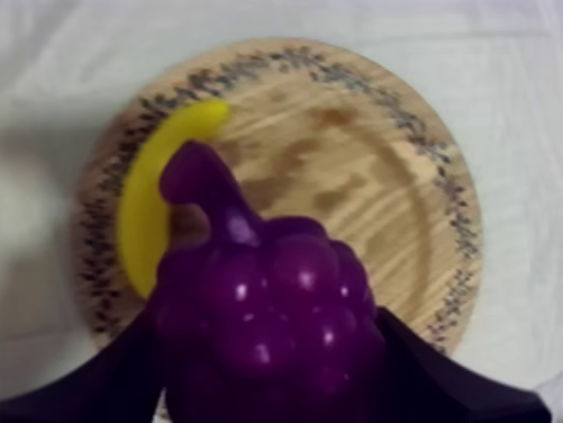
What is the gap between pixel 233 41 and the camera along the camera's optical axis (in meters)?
0.315

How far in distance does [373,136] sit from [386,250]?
0.089 metres

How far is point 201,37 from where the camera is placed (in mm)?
313

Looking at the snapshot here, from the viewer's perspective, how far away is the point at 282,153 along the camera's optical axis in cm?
32.2

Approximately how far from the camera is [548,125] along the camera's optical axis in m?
0.357

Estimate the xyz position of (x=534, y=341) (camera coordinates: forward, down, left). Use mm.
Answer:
(362, 126, -250)

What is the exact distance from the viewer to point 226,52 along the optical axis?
1.019 feet

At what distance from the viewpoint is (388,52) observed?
332mm

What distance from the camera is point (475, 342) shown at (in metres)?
0.351

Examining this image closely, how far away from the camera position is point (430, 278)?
339 mm

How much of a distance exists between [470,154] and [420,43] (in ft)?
0.337

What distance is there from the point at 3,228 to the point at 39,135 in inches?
3.19

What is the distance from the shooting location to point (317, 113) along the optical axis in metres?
0.322

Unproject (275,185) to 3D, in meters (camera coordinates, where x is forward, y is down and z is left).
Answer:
(0.323, -0.020, 0.004)

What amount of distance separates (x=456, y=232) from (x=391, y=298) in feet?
0.250

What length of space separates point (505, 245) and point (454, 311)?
3.00 inches

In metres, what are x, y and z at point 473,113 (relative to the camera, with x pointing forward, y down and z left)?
(0.344, -0.085, -0.167)

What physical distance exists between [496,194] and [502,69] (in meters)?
0.116
